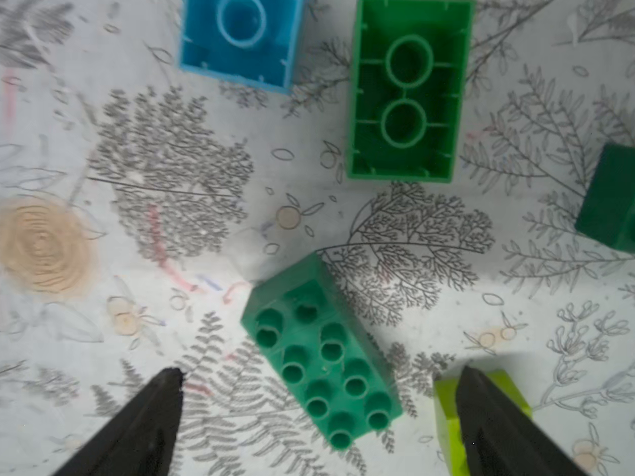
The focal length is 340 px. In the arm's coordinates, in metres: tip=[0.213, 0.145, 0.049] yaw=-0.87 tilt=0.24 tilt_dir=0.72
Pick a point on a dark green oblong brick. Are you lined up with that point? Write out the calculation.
Dark green oblong brick: at (320, 353)
Going straight down, the gripper lands at: (321, 331)
Gap right in the image: about -0.001 m
Gap up in the image: about -0.007 m
Image right, in the arm's axes = (cos(yaw), sin(yaw)) = (cos(-0.87), sin(-0.87)) = (0.645, -0.764)
Image up, in the arm's axes = (-sin(yaw), cos(yaw)) = (0.764, 0.645)
Move = gap right * image right + gap up * image up = -0.001 * (0.645, -0.764) + (-0.007) * (0.764, 0.645) = (-0.006, -0.004) m
Goal = tip + move = (0.213, 0.145) + (-0.006, -0.004) = (0.207, 0.141) m
Length of the move = sqrt((-0.006)^2 + (-0.004)^2) = 0.007 m
Lined up (within 0.02 m)? 0.007 < 0.02, so yes
